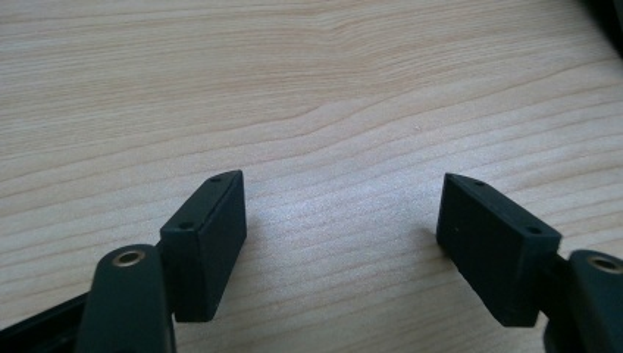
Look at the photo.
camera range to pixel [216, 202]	7.5 centimeters
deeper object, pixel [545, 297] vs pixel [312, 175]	pixel [312, 175]
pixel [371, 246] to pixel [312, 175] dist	3.5 centimeters
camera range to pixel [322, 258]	10.9 centimeters
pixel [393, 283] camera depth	10.5 centimeters
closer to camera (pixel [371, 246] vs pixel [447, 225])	pixel [447, 225]
